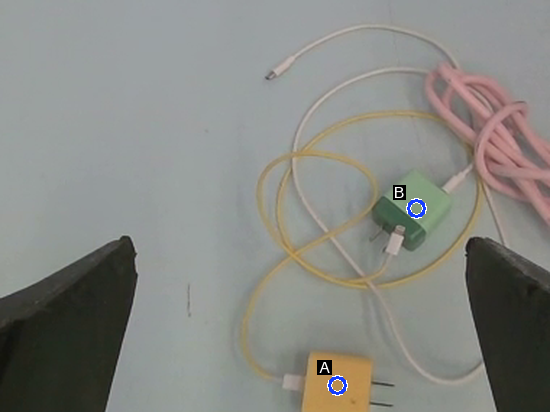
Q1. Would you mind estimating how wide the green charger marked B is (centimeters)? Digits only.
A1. 4.2

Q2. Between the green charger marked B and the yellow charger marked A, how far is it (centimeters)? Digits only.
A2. 13.1

